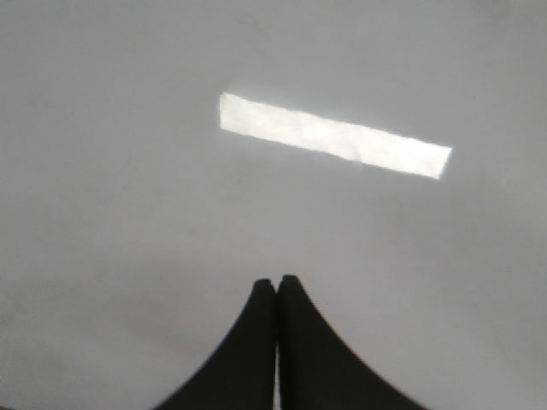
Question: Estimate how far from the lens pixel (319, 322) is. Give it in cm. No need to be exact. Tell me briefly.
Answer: 9 centimeters from the camera.

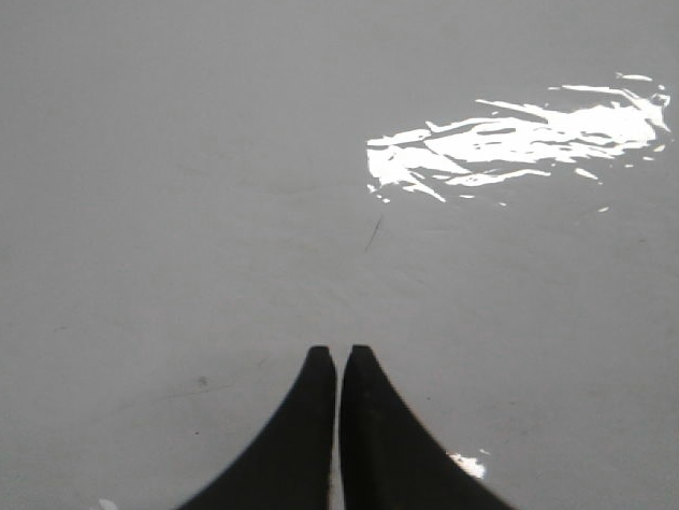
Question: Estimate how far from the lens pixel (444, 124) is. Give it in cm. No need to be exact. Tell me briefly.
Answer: 23 centimeters from the camera.

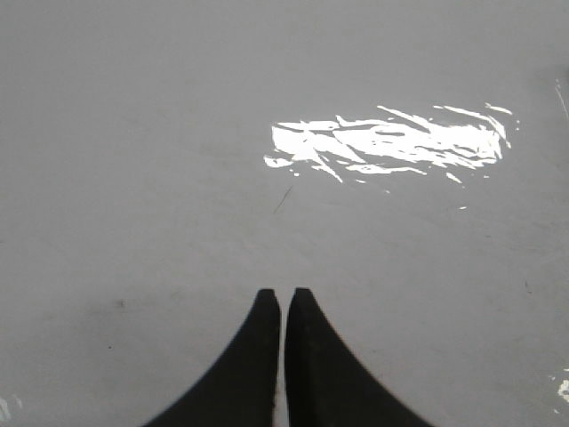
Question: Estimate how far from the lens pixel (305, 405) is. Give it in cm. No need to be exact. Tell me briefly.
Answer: 7 centimeters from the camera.

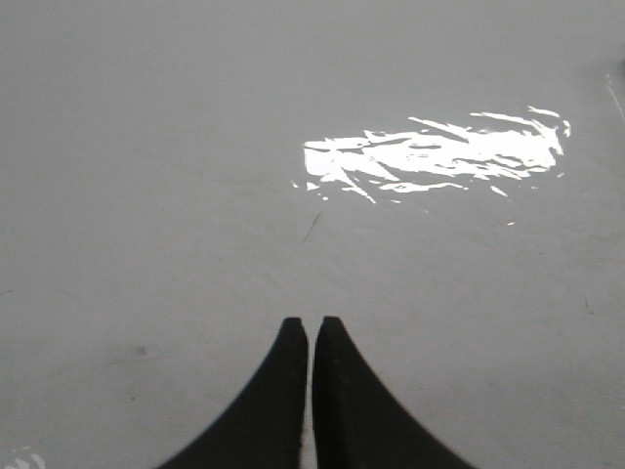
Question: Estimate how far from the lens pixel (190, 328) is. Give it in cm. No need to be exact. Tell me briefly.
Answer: 20 centimeters from the camera.

